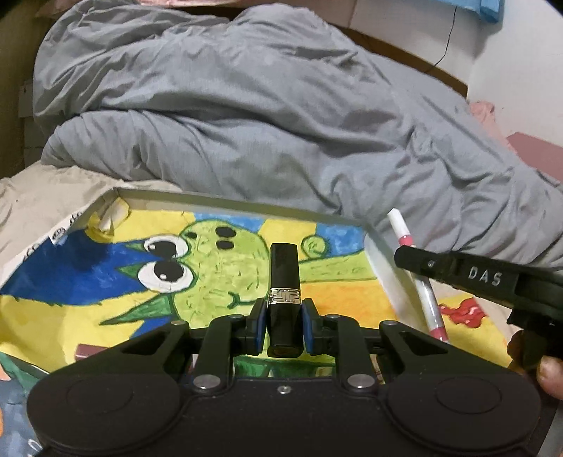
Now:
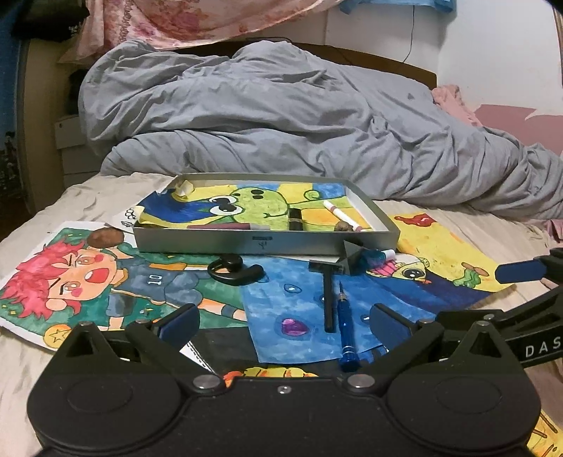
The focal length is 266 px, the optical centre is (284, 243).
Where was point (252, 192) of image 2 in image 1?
[217, 233]
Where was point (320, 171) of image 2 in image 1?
[334, 207]
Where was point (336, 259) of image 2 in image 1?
hidden
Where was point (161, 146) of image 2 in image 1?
[107, 132]
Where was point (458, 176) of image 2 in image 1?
[515, 241]
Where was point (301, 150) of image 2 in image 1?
[309, 167]
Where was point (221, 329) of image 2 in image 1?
out of view
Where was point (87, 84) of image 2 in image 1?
[44, 43]
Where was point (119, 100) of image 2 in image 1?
[73, 64]
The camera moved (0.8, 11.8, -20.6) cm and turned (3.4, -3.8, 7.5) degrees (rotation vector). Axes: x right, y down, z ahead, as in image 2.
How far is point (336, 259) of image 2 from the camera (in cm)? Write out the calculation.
In image 1: hidden, so can't triangulate
Depth ≈ 33.5 cm
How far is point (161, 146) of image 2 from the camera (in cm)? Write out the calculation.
In image 1: (107, 132)
Lens distortion: too large to triangulate
Depth ≈ 59.5 cm
